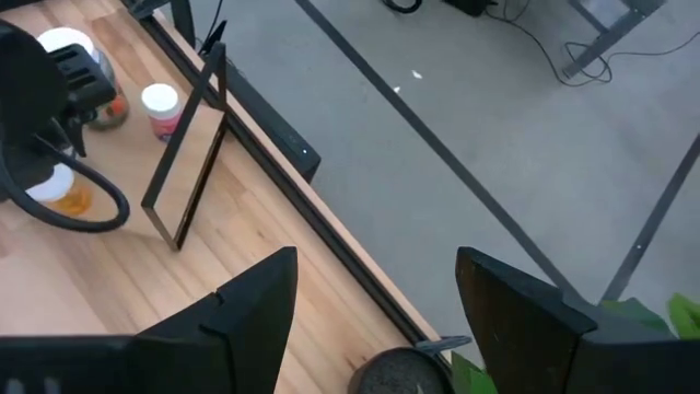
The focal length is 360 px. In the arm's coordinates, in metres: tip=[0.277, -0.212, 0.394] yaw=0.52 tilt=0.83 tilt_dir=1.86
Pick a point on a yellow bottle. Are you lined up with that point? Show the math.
Yellow bottle: pixel (61, 193)
Where the gripper would land, going straight down: (279, 340)
Offset right in the image ≈ -0.239 m
Offset up in the image ≈ 0.126 m
Image right, in the arm's axes = (cos(yaw), sin(yaw)) = (cos(0.52), sin(0.52)) = (0.868, 0.497)
Image up, in the arm's axes = (-sin(yaw), cos(yaw)) = (-0.497, 0.868)
Move = offset right × image right + offset up × image up = -0.239 × (0.868, 0.497) + 0.126 × (-0.497, 0.868) = (-0.270, -0.009) m
New position = tip + move = (0.277, -0.212) + (-0.270, -0.009) = (0.007, -0.221) m
Distance to move = √((-0.270)² + (-0.009)²) = 0.270 m
Lined up (within 0.02 m)? 0.270 ≥ 0.02, so no
